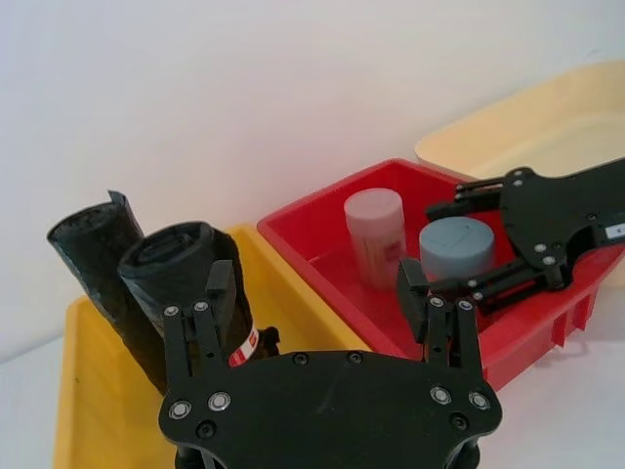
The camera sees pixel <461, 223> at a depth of 11.4 inches.
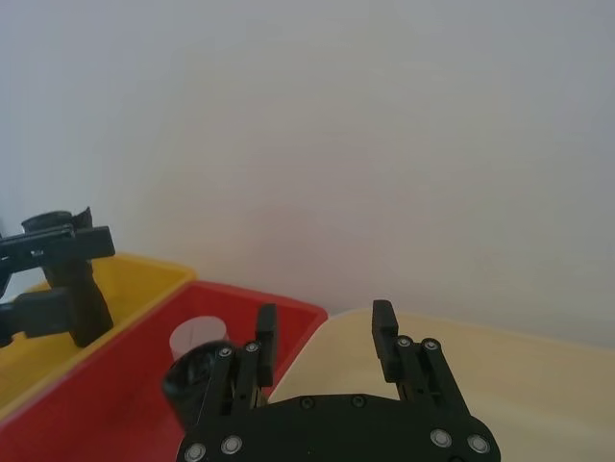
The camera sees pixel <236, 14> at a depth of 13.5 inches.
